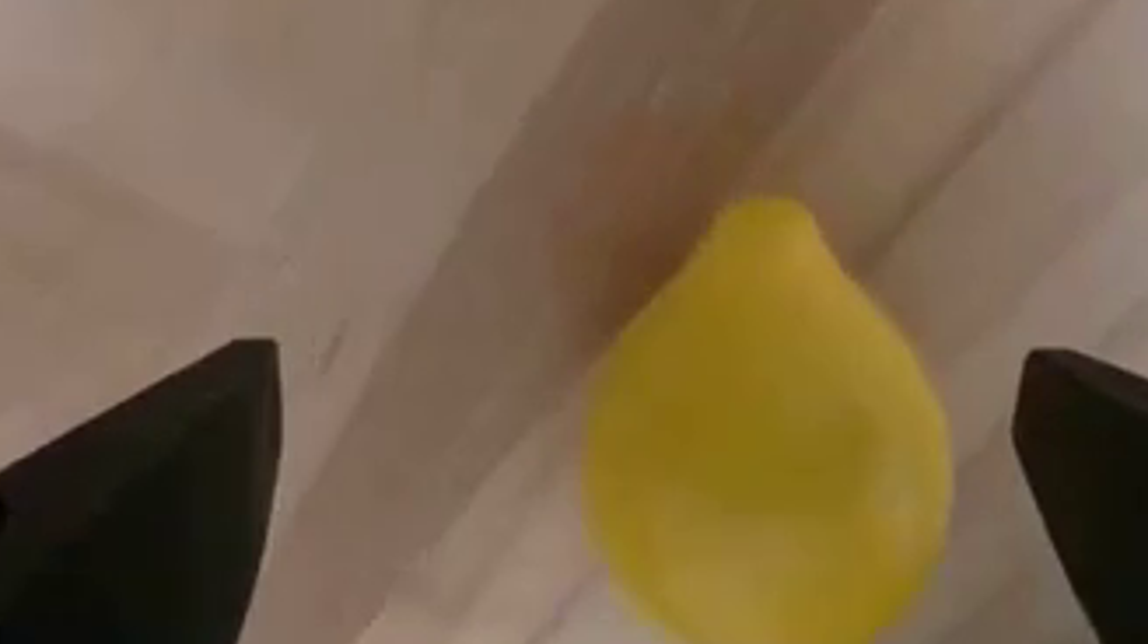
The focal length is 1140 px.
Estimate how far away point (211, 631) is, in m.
0.088
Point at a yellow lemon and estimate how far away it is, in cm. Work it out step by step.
Position in the image: (768, 435)
Opposite edges: (627, 323), (916, 593)
Size in pixels = sqrt((916 - 627)^2 + (593 - 323)^2) = 396 px
True size: about 4.6 cm
Distance from the camera = focal length * true size / size in pixels = 1140 * 4.6 / 396 = 13.2 cm
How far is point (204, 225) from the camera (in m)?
0.143
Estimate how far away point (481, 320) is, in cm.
15.4
